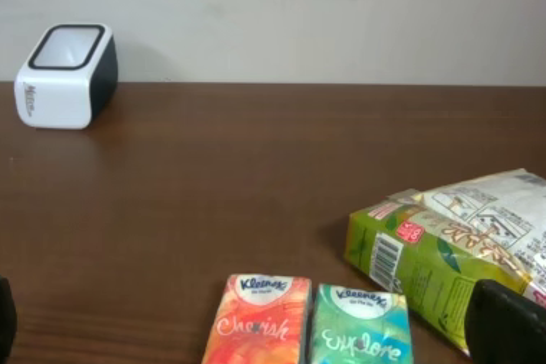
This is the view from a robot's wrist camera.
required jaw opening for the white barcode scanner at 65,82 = 118 millimeters
